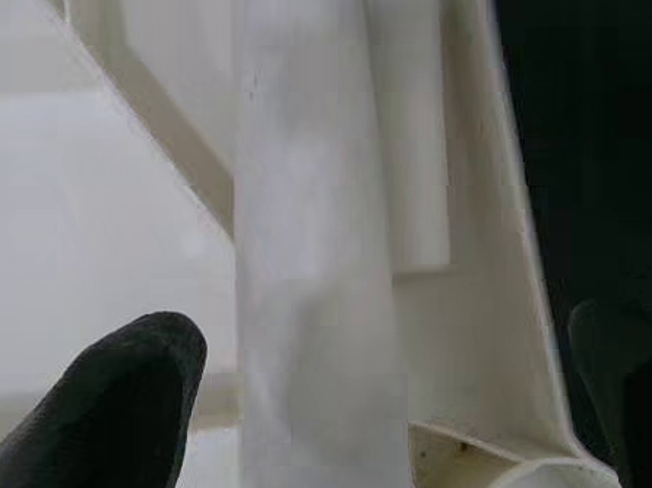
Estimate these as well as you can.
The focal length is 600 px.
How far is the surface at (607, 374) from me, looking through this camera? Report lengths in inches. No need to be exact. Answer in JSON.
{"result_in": 3}
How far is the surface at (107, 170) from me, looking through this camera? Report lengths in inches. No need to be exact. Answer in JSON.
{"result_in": 7}
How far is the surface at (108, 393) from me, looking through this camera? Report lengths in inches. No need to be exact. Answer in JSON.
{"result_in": 3}
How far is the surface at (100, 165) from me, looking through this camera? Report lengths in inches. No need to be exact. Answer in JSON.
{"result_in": 7}
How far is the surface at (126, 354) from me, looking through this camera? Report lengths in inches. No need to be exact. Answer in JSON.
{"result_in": 3}
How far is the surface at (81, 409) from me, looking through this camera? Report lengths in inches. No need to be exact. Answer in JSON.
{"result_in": 3}
